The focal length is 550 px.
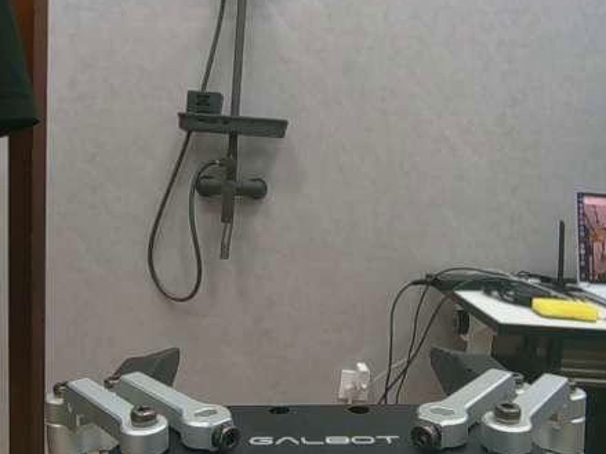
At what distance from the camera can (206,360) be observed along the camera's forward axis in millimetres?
1581

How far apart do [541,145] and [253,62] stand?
85.1cm

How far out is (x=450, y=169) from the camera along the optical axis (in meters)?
1.574

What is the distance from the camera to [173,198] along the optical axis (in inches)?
59.93

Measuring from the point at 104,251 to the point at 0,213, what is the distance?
1.019ft

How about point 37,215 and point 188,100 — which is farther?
point 188,100

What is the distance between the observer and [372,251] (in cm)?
158.2

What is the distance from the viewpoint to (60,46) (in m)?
1.470

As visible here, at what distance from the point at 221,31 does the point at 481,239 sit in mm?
941

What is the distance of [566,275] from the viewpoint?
1554 millimetres

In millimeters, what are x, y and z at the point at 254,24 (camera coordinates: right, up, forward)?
(-134, 558, 1499)

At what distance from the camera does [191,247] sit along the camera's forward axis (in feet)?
5.056

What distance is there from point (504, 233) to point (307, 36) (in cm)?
79.5

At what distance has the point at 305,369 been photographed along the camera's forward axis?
1603 millimetres

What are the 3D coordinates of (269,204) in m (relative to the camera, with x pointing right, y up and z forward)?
(-0.095, 0.062, 1.549)

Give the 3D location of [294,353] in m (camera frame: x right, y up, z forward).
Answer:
(-0.025, -0.373, 1.596)

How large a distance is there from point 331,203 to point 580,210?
0.636 metres

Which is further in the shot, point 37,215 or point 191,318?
point 191,318

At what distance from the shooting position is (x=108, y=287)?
5.058 feet

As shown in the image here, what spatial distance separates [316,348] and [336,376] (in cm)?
10.2
